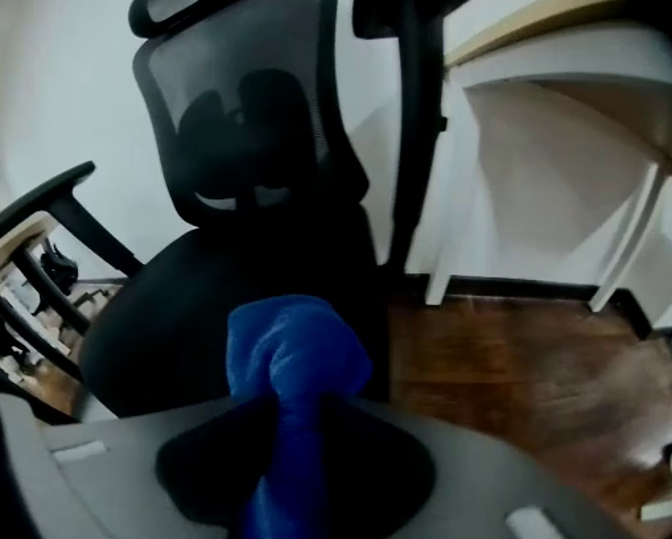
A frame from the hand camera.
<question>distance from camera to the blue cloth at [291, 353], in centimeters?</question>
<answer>~9.7 centimeters</answer>
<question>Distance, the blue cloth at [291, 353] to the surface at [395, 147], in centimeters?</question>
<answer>~52.5 centimeters</answer>
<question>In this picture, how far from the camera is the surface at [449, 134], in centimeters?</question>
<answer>~42.1 centimeters</answer>
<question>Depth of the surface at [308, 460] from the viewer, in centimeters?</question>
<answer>~7.6 centimeters</answer>
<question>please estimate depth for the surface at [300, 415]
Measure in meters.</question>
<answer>~0.085 meters</answer>
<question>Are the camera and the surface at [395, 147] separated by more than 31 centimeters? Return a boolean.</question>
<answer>true</answer>
